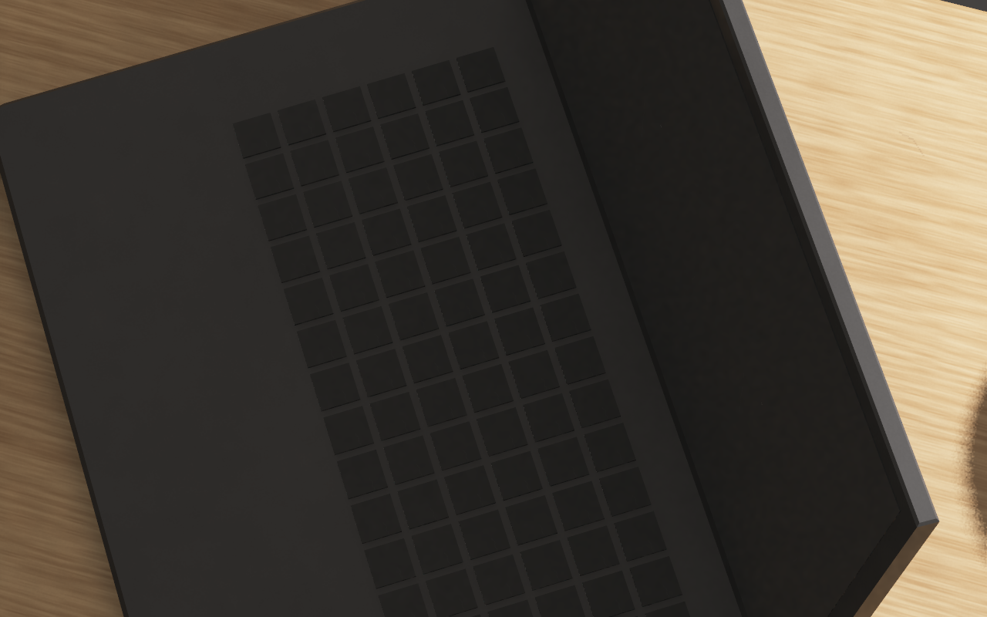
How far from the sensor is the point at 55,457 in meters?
1.315

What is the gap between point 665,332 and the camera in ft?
4.204

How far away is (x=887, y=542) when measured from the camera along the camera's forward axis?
109.7 cm

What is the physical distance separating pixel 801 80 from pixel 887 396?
30.6 centimetres

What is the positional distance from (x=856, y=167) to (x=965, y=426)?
118 millimetres

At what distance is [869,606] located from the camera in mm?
1140

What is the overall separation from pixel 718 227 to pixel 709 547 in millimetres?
150

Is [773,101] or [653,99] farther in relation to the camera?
[653,99]

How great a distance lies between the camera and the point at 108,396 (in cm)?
131.1

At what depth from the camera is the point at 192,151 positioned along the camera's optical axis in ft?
4.425

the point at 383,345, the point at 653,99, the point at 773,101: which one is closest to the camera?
the point at 773,101

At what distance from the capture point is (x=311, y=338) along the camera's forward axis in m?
1.316

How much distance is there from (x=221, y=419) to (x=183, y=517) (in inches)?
1.67

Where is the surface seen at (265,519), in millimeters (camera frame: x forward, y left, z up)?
(1290, 88, -82)

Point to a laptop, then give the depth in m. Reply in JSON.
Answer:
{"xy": [461, 322], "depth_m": 1.318}

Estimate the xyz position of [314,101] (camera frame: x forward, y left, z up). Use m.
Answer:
(1.354, 0.073, 0.084)

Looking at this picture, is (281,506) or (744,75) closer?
(744,75)

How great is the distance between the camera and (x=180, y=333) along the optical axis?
132.0 cm
